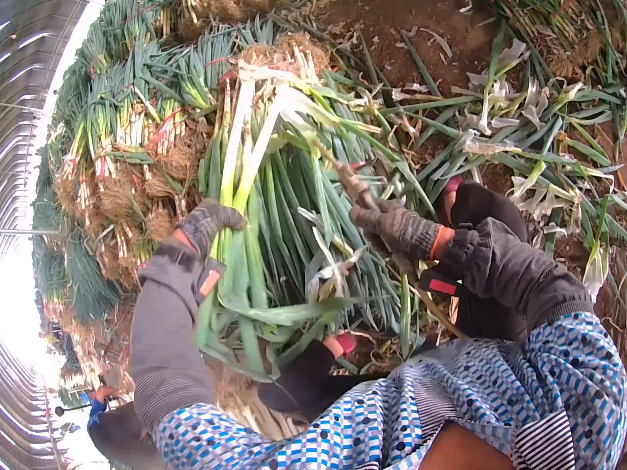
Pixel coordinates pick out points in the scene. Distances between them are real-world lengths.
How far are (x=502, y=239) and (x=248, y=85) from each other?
1.632ft

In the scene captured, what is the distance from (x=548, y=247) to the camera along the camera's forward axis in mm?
580

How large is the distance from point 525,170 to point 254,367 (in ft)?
2.874

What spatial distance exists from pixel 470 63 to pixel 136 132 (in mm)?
1336

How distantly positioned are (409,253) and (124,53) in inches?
71.92

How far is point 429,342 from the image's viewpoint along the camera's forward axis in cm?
46.2

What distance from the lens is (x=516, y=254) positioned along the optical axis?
262mm

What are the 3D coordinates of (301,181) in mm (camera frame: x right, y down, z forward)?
(-30, -141, 682)

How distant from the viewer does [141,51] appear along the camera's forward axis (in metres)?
0.882

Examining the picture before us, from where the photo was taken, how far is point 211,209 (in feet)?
1.213

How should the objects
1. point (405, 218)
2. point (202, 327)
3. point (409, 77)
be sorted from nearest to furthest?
point (405, 218) → point (202, 327) → point (409, 77)

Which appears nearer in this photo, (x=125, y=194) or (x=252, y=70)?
(x=252, y=70)

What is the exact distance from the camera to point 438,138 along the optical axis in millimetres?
746

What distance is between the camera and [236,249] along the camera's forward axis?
0.416 meters

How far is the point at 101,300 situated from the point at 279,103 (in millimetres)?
2128

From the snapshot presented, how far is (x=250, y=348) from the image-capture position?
16.68 inches

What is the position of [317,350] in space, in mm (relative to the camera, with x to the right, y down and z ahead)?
(12, 319, 688)

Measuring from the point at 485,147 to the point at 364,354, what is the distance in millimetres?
779

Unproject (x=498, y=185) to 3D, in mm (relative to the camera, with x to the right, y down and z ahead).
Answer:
(575, -151, 668)

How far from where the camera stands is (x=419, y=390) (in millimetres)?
248

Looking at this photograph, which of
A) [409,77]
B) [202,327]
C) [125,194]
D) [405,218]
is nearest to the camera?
[405,218]

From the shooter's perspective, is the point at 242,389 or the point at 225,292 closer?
the point at 225,292

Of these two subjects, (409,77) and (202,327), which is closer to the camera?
(202,327)
